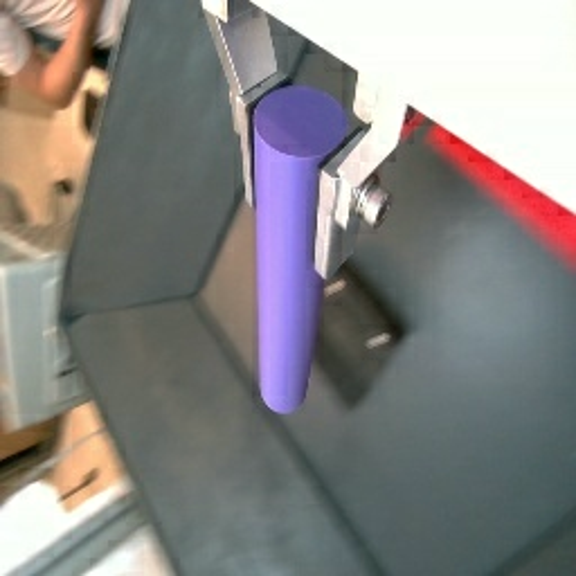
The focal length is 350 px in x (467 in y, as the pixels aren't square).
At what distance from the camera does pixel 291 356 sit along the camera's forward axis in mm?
177

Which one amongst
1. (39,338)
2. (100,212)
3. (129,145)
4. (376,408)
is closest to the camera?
(376,408)

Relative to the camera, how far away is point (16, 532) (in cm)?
49.1

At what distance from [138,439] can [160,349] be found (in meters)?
0.111

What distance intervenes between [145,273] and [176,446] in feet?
0.720

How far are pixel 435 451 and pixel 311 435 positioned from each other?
17.2 centimetres

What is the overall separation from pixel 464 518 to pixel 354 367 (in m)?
0.182

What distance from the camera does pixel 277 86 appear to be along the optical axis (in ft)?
0.425

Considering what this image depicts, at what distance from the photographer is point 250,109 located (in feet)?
0.419

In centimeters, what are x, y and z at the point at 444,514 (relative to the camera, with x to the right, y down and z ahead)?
(19.9, 20.7, 42.4)

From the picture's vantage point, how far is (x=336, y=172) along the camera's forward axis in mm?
106

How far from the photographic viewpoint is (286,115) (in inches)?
4.70

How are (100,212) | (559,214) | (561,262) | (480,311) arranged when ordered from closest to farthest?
(559,214)
(561,262)
(480,311)
(100,212)

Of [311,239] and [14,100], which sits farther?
[14,100]

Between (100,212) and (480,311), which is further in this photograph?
(100,212)

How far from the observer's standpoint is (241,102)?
0.417 ft

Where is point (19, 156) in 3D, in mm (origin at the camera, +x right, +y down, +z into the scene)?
(-1259, -474, 1668)

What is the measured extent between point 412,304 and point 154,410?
1.327ft

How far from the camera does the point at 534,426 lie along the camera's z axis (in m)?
0.367

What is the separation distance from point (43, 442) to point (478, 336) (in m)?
2.685

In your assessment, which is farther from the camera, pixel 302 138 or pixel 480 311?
pixel 480 311

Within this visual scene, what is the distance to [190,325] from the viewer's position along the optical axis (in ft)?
1.985

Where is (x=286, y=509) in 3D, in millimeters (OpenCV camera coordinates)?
(8, 239, 501)
